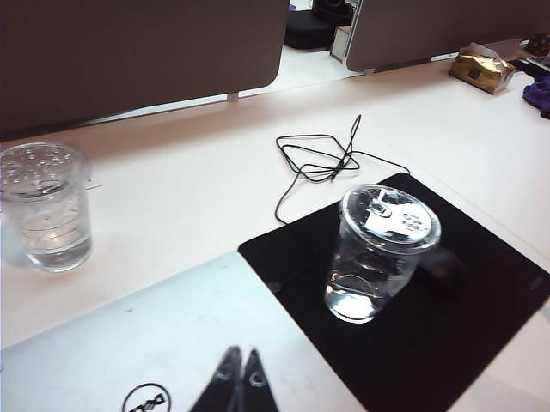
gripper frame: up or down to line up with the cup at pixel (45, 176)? Down
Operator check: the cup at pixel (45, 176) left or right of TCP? Left
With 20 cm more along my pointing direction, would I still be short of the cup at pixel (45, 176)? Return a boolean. True
